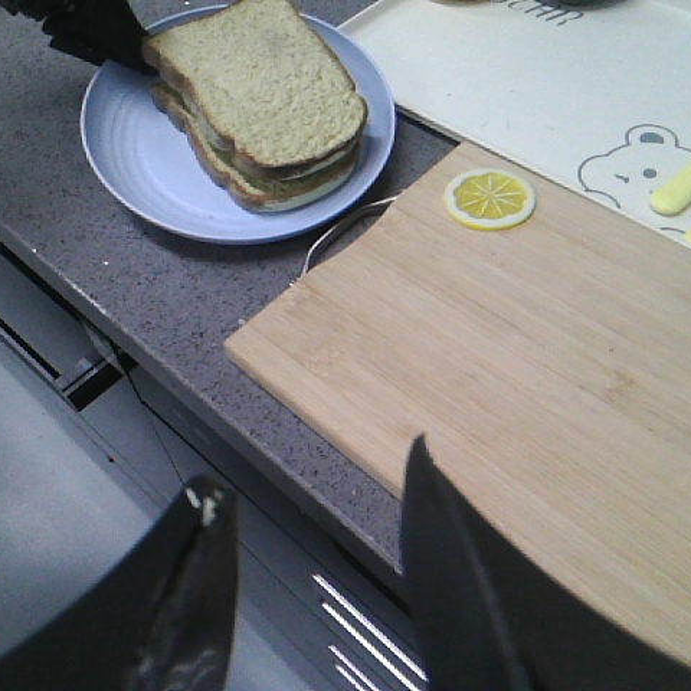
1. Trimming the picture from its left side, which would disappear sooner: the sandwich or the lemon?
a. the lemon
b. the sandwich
b. the sandwich
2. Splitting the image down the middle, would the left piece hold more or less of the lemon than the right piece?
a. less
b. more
a. less
